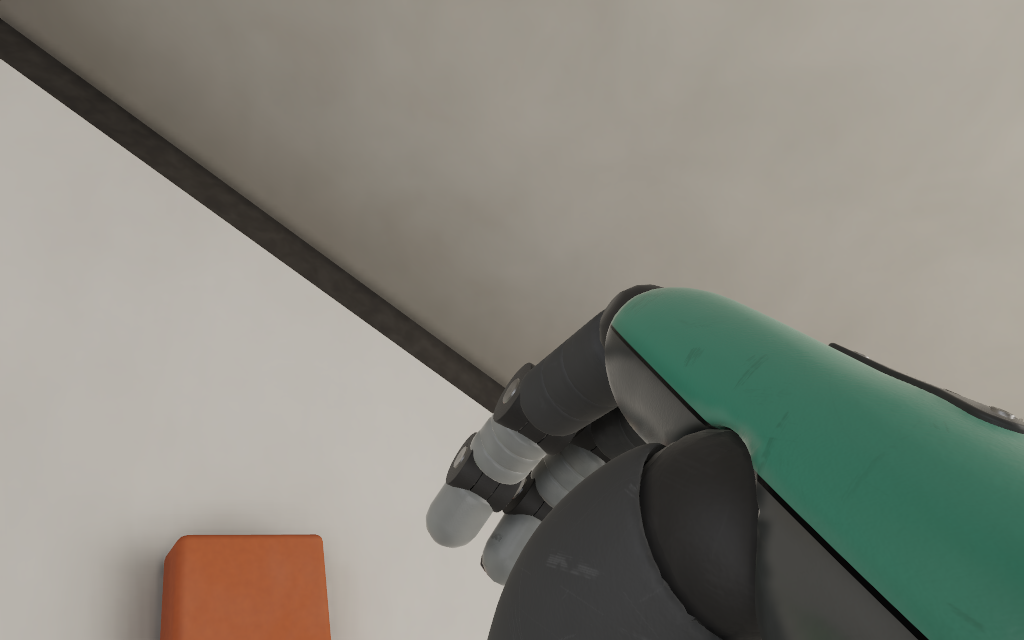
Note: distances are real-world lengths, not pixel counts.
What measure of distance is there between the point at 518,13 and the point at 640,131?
36.3cm

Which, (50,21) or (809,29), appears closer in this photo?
(809,29)

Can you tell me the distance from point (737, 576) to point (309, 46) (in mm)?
1698

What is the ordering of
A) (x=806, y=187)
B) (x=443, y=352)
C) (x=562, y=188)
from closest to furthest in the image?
1. (x=806, y=187)
2. (x=562, y=188)
3. (x=443, y=352)

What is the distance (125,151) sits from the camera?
656 millimetres

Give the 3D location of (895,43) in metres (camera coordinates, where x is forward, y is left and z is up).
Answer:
(1.279, -0.735, 0.530)

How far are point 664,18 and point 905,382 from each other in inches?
55.96

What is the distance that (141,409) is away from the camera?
20.10 inches

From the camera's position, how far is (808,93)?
136.3 cm

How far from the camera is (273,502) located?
0.53m

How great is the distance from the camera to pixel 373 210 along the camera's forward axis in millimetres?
1768

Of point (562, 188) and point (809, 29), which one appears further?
point (562, 188)

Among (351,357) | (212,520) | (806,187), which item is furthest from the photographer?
(806,187)

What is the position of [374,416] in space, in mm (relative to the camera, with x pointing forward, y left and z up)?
(638, 131, -92)

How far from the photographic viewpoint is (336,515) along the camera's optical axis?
0.55m

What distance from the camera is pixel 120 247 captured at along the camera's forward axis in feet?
1.93

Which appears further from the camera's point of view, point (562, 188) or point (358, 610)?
point (562, 188)

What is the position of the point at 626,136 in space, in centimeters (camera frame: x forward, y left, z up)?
(150.0, -25.7, 41.2)

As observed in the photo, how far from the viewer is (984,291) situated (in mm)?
1499

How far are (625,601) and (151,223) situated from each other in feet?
2.13

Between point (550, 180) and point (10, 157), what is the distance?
1.17 metres

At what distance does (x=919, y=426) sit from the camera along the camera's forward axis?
8.0cm

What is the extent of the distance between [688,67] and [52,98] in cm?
114.6
